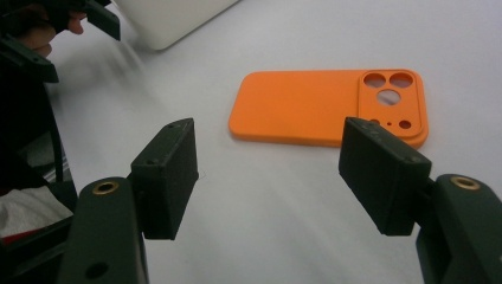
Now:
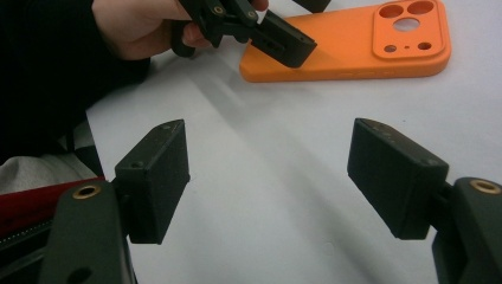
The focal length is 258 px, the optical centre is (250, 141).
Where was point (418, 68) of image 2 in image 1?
hidden
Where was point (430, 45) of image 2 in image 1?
[410, 124]
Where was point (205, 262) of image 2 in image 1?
out of view
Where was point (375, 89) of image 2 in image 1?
hidden
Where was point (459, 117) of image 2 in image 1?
hidden
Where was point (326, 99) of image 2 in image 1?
[313, 168]
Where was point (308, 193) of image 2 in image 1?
[298, 273]
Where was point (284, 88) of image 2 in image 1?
[273, 150]
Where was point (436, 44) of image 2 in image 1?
[415, 124]
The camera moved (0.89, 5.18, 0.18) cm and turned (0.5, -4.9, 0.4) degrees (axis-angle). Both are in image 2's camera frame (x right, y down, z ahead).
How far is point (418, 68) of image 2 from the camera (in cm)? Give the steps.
In image 1: hidden, so can't triangulate
Depth: about 16.6 cm
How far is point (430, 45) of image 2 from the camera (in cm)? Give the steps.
In image 1: (410, 124)
Lens distortion: small
Corrected for the turn = (410, 124) rotated by (-0.5, 4.9, -0.4) degrees = (442, 124)
Shift in y = 124 - 45 = 79 px
Pixels from centre = 124 - 141 = -17 px
Depth = (focal length * move down - pixels from centre * move ahead) / shift = (258 * 5.18 - (-17) * 0.18) / 79 = (1336.44 - (-3.06)) / 79 = 1339.5 / 79 = 17.0 cm
